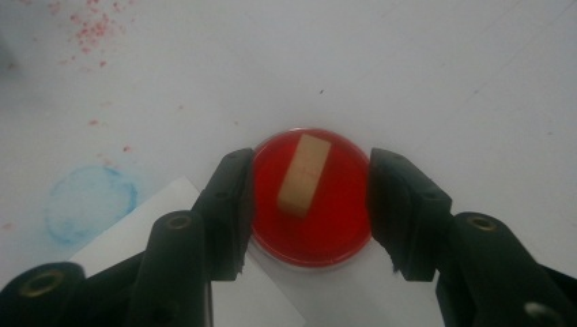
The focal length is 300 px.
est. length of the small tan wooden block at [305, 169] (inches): 1.6
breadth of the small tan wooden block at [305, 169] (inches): 0.6
